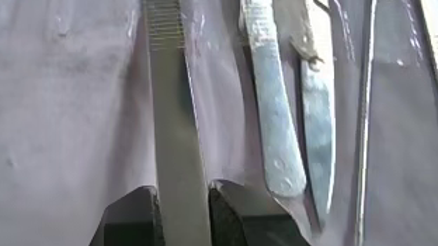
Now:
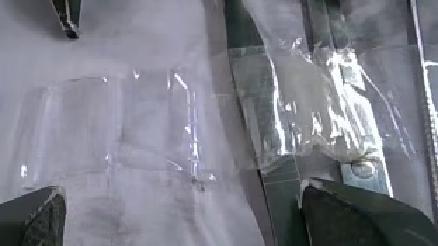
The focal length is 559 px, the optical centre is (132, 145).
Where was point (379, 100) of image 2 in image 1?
[337, 16]
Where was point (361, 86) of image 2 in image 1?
[325, 3]
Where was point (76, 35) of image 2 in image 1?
out of view
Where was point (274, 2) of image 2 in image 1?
out of view
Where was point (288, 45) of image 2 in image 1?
out of view
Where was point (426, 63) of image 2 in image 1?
out of view
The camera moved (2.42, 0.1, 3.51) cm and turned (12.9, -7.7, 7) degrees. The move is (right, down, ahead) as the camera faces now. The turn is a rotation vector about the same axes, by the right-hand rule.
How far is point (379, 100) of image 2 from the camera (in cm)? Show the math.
Match in image 1: (337, 16)
Lens distortion: small
With the camera's turn undone = (337, 16) rotated by (-12.9, 7.7, -7) degrees = (409, 111)
Shift in x = 409 − 379 = 30 px
Pixels from centre = 409 − 132 = 277 px
Depth = (focal length × move right − pixels from centre × move ahead) / shift = (559 × 2.42 − 277 × 3.51) / 30 = (1352.78 − 972.27) / 30 = 380.51 / 30 = 12.7 cm
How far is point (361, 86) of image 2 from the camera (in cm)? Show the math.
Match in image 1: (325, 3)
Lens distortion: small
With the camera's turn undone = (325, 3) rotated by (-12.9, 7.7, -7) degrees = (393, 100)
Shift in x = 393 − 361 = 32 px
Pixels from centre = 393 − 132 = 261 px
Depth = (focal length × move right − pixels from centre × move ahead) / shift = (559 × 2.42 − 261 × 3.51) / 32 = (1352.78 − 916.11) / 32 = 436.67 / 32 = 13.6 cm
